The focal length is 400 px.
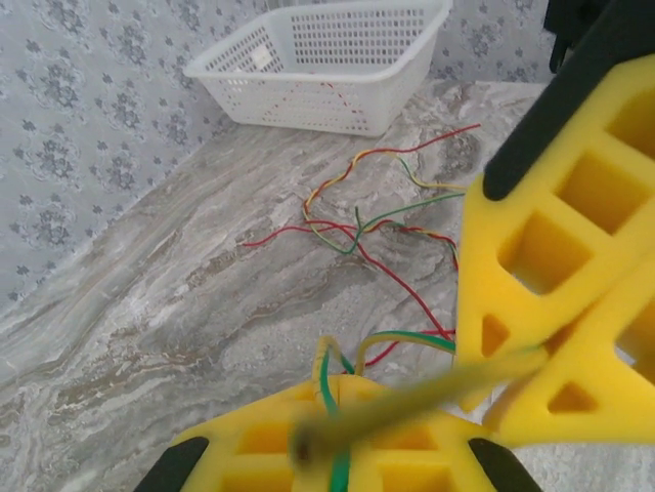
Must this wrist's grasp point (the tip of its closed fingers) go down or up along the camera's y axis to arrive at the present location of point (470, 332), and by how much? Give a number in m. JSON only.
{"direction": "up", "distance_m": 0.021}

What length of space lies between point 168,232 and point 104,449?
0.261m

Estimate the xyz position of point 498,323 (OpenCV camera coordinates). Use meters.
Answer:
(0.027, 0.012, 0.064)

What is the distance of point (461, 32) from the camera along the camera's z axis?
63.8 centimetres

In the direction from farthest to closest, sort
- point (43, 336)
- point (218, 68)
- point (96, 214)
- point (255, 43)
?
1. point (255, 43)
2. point (218, 68)
3. point (96, 214)
4. point (43, 336)

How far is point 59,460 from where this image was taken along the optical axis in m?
0.322

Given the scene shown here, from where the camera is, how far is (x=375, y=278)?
386mm

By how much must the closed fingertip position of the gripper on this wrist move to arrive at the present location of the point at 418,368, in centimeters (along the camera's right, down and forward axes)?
(6.6, 6.0, 22.2)

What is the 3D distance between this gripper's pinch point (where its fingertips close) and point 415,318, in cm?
26.5

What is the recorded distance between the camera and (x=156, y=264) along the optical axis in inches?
18.36

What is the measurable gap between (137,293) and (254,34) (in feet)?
1.654

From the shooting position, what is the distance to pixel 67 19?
1.539ft

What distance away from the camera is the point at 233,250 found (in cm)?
45.5

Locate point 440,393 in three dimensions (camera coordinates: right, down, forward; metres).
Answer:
(0.017, 0.023, 0.064)

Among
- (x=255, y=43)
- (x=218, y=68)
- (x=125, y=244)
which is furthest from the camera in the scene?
(x=255, y=43)

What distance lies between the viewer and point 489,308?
6.4 cm

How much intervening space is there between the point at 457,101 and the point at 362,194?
22.7 cm

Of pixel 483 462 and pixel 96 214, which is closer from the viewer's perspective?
pixel 483 462

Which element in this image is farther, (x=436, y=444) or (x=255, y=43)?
(x=255, y=43)

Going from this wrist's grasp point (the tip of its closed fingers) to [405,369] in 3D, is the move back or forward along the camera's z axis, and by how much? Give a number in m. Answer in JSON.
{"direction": "forward", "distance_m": 0.223}

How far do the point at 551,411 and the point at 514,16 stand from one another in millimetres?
680

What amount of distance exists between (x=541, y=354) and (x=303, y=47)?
0.783 metres

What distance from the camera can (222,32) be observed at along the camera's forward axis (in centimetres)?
66.1

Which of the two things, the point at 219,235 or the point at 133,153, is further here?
the point at 133,153

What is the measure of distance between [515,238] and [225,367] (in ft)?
1.079

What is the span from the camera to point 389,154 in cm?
52.1

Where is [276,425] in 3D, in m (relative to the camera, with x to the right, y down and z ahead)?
(-0.010, 0.032, 0.070)
